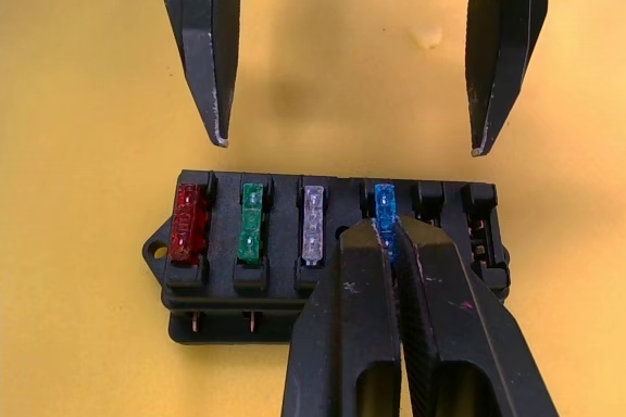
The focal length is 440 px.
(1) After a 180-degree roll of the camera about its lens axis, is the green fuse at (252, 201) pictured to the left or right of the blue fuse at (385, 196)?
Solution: right
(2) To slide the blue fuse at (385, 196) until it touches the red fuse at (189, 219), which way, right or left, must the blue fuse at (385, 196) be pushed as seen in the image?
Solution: left
